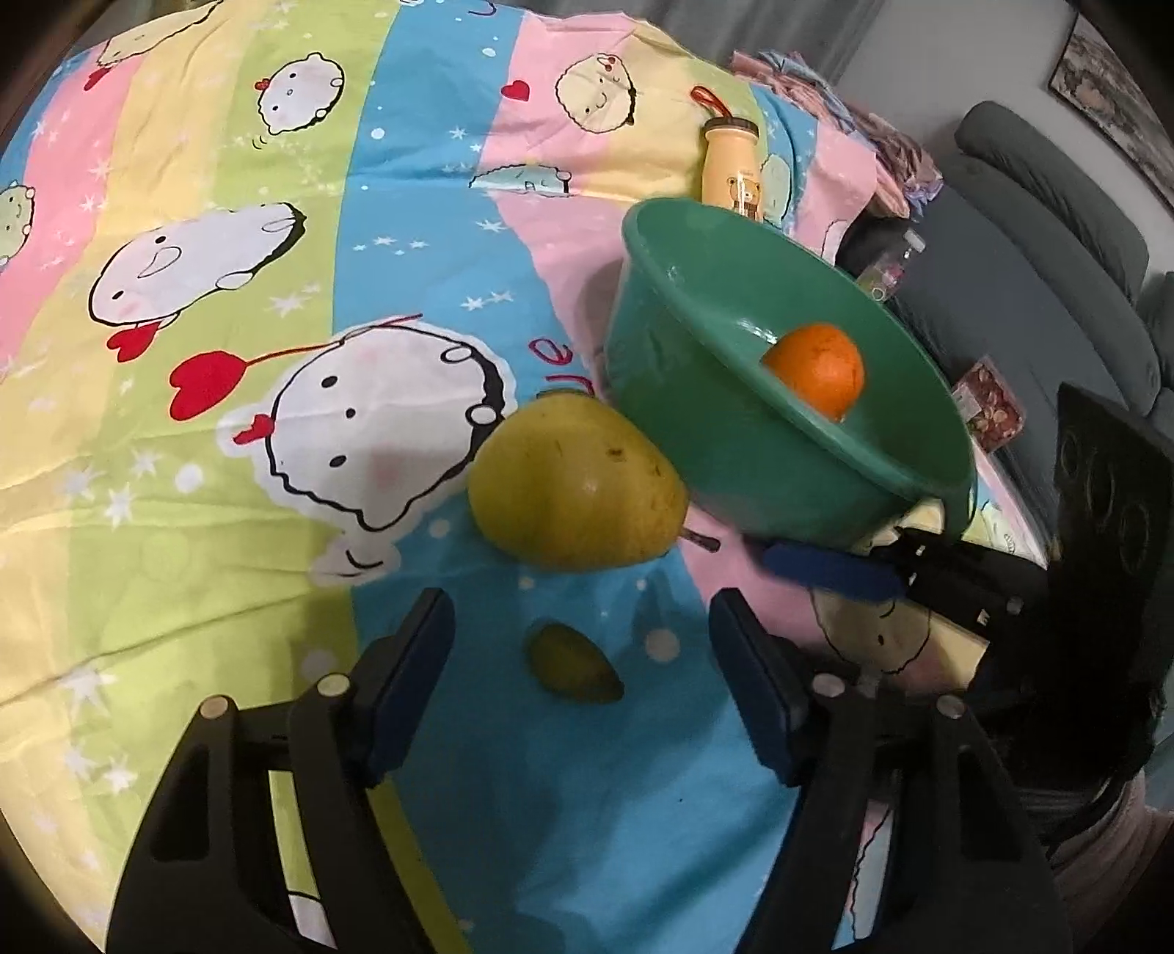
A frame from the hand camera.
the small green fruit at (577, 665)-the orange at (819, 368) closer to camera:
small green fruit
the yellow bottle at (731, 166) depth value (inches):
14.7
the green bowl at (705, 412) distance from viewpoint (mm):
143
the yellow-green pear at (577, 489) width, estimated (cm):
6.0
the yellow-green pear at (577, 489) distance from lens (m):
0.117
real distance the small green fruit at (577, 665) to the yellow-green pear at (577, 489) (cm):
5.1
